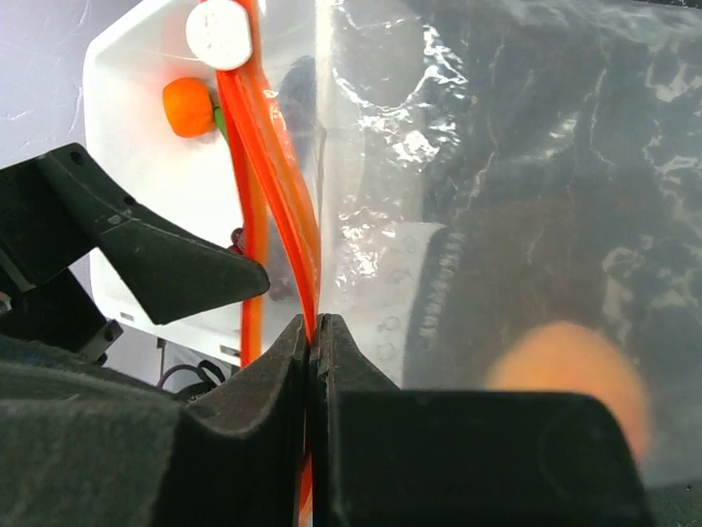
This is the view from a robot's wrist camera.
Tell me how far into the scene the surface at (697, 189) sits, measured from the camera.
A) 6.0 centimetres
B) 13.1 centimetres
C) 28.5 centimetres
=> C
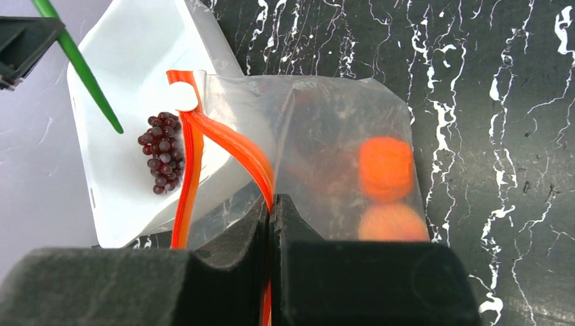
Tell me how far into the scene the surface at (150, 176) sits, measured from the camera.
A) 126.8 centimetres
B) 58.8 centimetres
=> B
